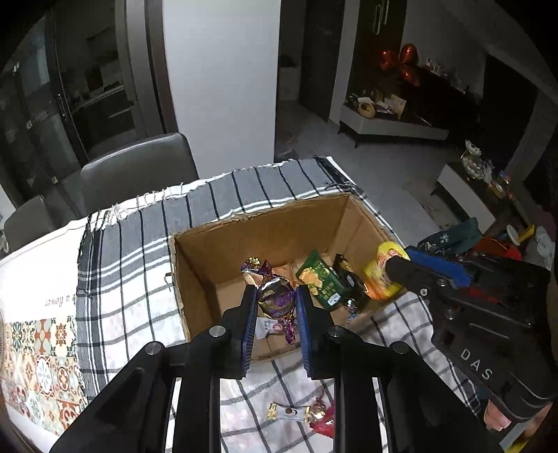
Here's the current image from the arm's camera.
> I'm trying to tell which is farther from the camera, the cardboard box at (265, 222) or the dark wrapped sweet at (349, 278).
dark wrapped sweet
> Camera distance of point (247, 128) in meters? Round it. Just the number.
1.21
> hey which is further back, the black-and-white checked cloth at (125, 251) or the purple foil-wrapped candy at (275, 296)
black-and-white checked cloth
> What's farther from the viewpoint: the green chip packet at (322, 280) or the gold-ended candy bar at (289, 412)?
green chip packet
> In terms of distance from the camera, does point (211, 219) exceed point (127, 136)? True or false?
false
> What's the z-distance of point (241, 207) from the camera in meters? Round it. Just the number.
0.46
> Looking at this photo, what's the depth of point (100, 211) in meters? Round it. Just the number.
0.44
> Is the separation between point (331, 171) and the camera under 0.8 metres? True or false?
true
